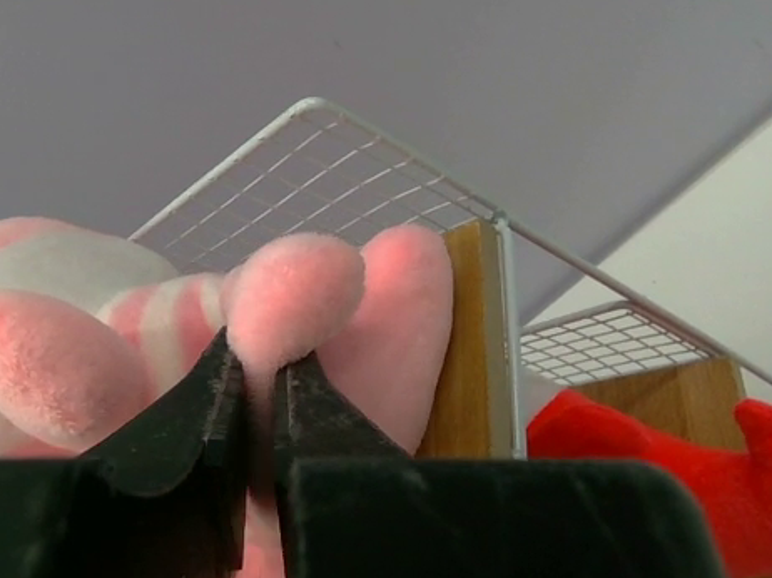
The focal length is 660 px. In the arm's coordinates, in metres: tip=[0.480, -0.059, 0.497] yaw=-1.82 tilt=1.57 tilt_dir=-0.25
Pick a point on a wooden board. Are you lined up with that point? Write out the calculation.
Wooden board: at (685, 401)
Where the gripper would land, going straight down: (410, 399)
Gap right in the image ≈ 0.009 m
Gap up in the image ≈ 0.052 m
Image right, in the arm's axes = (cos(yaw), sin(yaw)) = (cos(-1.82), sin(-1.82)) = (-0.247, -0.969)
Image up, in the arm's axes = (-sin(yaw), cos(yaw)) = (0.969, -0.247)
Move = gap right × image right + gap up × image up = 0.009 × (-0.247, -0.969) + 0.052 × (0.969, -0.247) = (0.048, -0.022) m
Target = tip + move = (0.480, -0.059) + (0.048, -0.022) = (0.528, -0.081) m
Distance to move = √(0.048² + (-0.022)²) = 0.053 m
Lined up (within 0.02 m)? 0.053 ≥ 0.02, so no
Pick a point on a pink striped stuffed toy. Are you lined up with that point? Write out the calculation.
Pink striped stuffed toy: at (32, 333)
Where the gripper would land, going straight down: (410, 399)
Gap right in the image ≈ -0.017 m
Gap up in the image ≈ -0.009 m (measured in the arm's xy plane; from this camera angle, the point appears above the landing spot)
Image right, in the arm's axes = (cos(yaw), sin(yaw)) = (cos(-1.82), sin(-1.82)) = (-0.247, -0.969)
Image up, in the arm's axes = (-sin(yaw), cos(yaw)) = (0.969, -0.247)
Move = gap right × image right + gap up × image up = -0.017 × (-0.247, -0.969) + (-0.009) × (0.969, -0.247) = (-0.005, 0.019) m
Target = tip + move = (0.480, -0.059) + (-0.005, 0.019) = (0.475, -0.040) m
Distance to move = √((-0.005)² + 0.019²) = 0.01965 m
Lined up (within 0.02 m)? 0.01965 < 0.02, so yes
